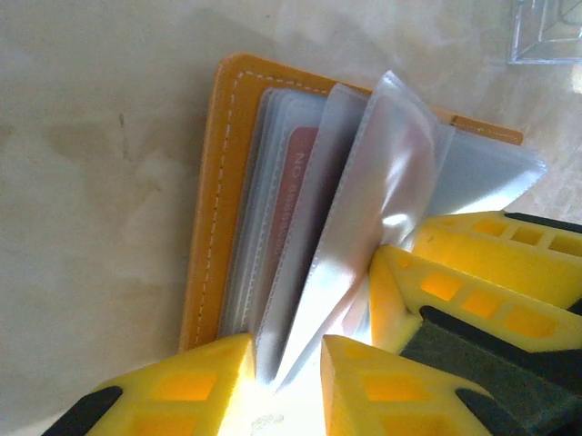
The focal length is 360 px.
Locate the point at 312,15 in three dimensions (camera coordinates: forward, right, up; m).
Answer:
(0.082, 0.006, 0.047)

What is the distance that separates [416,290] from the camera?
0.340ft

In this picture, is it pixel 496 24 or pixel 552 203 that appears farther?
pixel 552 203

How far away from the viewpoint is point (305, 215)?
0.09 meters

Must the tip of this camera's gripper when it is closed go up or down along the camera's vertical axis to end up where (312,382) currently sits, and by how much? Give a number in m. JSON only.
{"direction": "down", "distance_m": 0.031}

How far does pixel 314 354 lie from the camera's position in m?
0.12

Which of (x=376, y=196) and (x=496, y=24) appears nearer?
(x=376, y=196)

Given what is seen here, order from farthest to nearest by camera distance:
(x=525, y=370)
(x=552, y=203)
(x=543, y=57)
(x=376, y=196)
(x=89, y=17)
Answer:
(x=552, y=203) → (x=543, y=57) → (x=376, y=196) → (x=525, y=370) → (x=89, y=17)

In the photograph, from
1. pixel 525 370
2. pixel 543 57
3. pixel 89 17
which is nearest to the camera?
pixel 89 17

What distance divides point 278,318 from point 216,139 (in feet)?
0.17

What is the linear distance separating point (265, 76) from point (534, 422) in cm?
9.6

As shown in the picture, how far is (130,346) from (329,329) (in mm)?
64

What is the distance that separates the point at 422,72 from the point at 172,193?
0.09 m

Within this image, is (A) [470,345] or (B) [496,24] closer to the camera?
(A) [470,345]

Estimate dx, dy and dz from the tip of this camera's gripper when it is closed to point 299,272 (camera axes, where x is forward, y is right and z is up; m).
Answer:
(0.001, 0.003, 0.021)

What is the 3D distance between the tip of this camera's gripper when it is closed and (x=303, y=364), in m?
0.03

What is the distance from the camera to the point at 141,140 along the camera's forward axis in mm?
69

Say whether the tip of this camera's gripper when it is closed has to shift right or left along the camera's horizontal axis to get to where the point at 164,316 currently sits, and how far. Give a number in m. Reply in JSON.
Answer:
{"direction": "left", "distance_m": 0.031}

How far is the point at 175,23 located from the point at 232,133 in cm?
2.2

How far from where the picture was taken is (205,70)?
0.07 meters

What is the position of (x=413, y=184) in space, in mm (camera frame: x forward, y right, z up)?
(114, 41, 12)

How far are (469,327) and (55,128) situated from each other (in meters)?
0.10

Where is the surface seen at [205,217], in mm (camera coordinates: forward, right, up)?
(76, -17, 1)

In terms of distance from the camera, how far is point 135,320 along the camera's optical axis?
0.08m

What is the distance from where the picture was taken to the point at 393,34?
10.0 cm

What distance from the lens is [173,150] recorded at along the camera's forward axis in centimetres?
7.4

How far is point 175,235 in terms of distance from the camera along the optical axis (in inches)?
3.22
